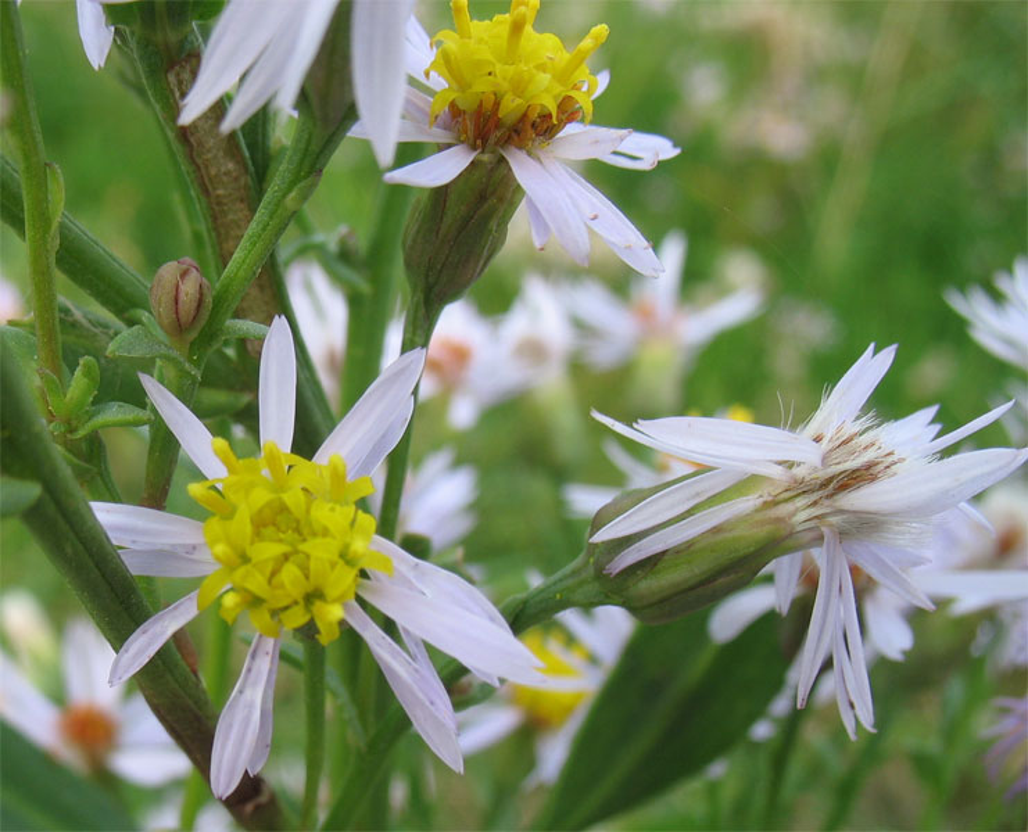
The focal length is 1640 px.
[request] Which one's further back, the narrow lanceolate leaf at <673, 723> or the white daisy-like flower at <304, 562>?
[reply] The narrow lanceolate leaf.
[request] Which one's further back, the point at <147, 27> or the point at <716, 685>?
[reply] The point at <716, 685>.
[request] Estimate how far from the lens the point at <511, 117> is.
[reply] ~66 millimetres.
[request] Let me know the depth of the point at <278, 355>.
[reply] ~62 millimetres.
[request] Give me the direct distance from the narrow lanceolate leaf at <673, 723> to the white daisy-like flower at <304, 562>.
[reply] ~35 millimetres.
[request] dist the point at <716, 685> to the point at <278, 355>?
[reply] ~38 millimetres.
